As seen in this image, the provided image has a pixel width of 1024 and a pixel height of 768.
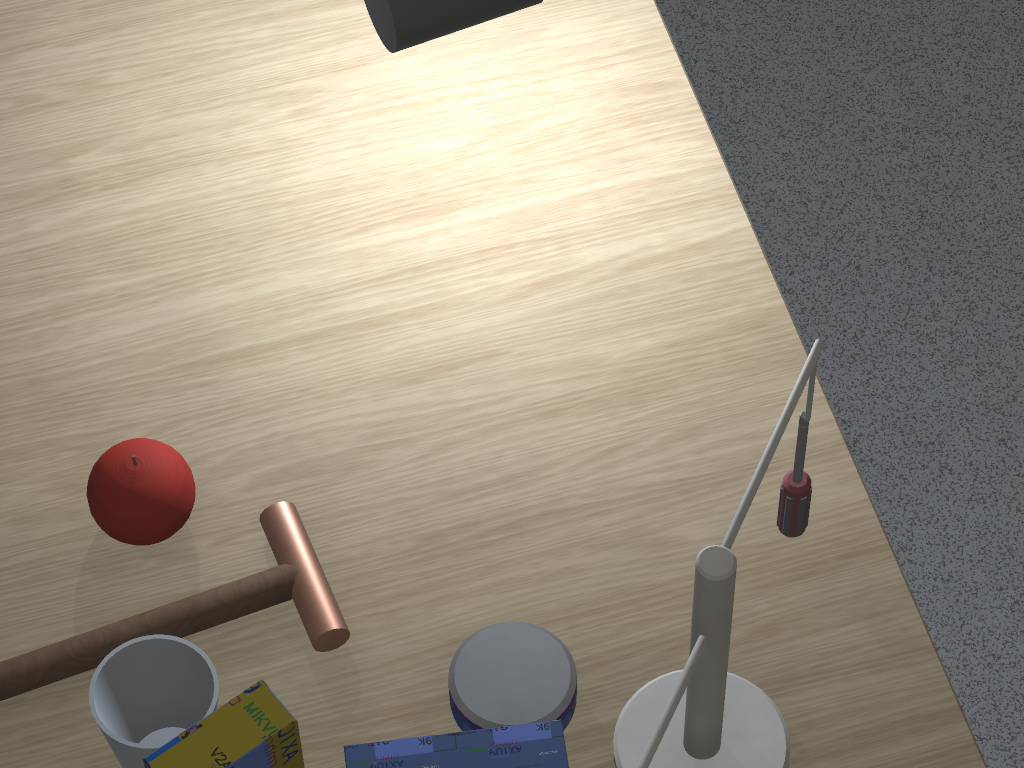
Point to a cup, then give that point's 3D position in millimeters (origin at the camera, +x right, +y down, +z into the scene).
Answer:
(151,694), at (-236, 203, 1915)

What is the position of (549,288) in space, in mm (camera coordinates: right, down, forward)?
(28, -70, 2156)

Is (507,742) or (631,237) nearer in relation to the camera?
(507,742)

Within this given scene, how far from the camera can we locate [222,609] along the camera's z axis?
1976 millimetres

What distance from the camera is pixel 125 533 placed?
1.993 meters

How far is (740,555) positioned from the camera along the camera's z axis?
6.627 feet

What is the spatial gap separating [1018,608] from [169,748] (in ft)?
4.988

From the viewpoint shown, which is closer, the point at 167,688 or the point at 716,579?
the point at 716,579

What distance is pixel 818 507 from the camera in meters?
2.042

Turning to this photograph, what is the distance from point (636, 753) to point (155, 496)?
14.56 inches

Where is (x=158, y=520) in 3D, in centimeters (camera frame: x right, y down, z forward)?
(-24.1, 9.3, 198.8)

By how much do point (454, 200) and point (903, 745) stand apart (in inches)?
21.88

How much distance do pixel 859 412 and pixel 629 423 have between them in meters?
1.179

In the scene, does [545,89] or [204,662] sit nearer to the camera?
[204,662]

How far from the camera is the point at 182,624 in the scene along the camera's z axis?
1.970 metres

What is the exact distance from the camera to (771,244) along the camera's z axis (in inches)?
132.42

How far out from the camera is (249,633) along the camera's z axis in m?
1.990

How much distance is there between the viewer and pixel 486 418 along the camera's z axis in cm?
209.0

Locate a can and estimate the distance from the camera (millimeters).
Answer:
(512, 678), 1926 millimeters
